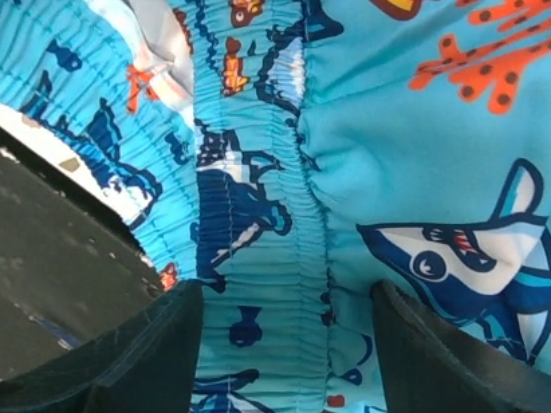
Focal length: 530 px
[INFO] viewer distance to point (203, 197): 14.2 cm
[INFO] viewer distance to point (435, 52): 11.5 cm
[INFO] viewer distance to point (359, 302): 13.9 cm
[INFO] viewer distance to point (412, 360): 10.2 cm
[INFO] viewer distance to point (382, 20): 12.0 cm
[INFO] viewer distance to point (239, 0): 13.1 cm
